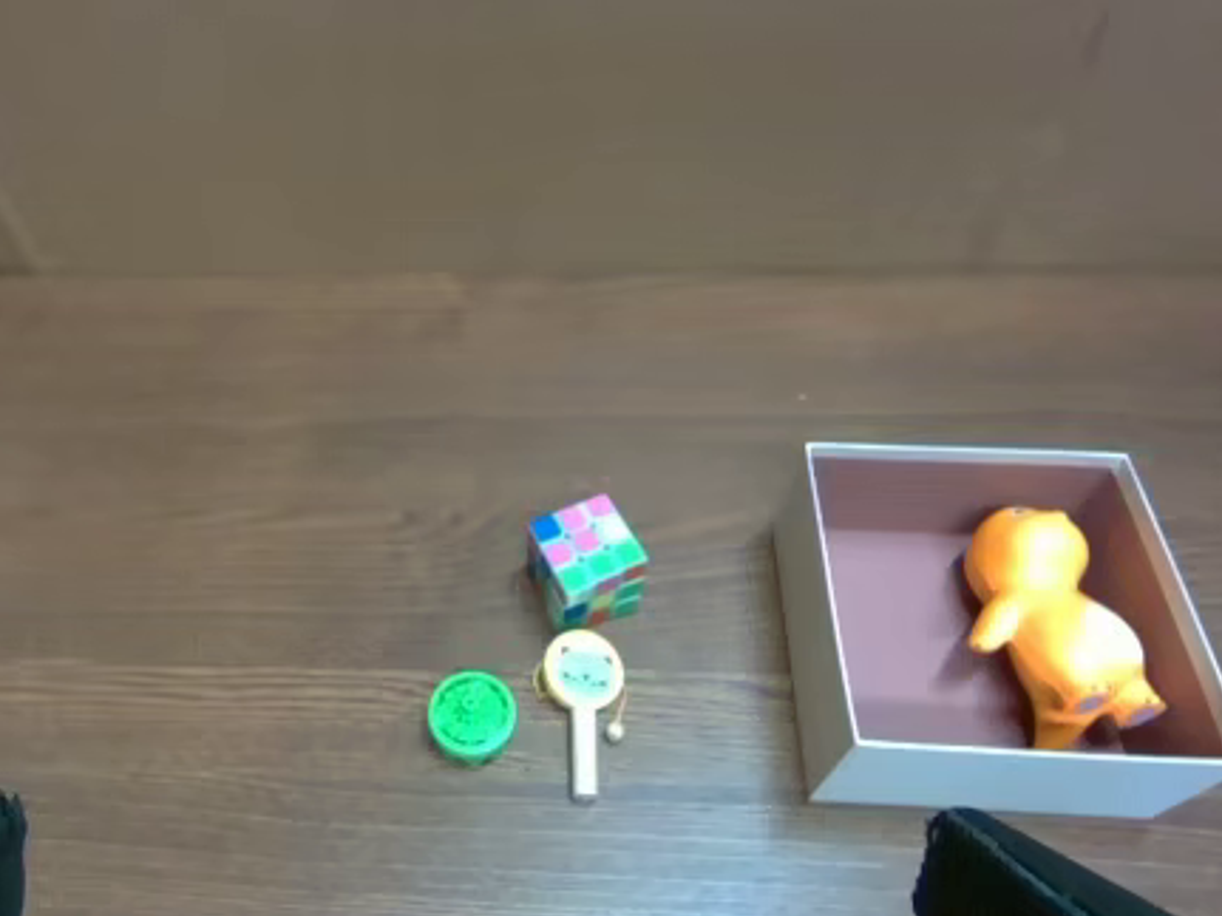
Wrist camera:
How wide is the disc at pixel [472, 718], for grasping purposes?
[a] 88 mm [b] 51 mm [c] 150 mm [d] 256 mm
=> [b]
Estimate depth: the cube at pixel [591, 557].
[a] 989 mm [b] 1751 mm [c] 315 mm [d] 558 mm
=> [d]
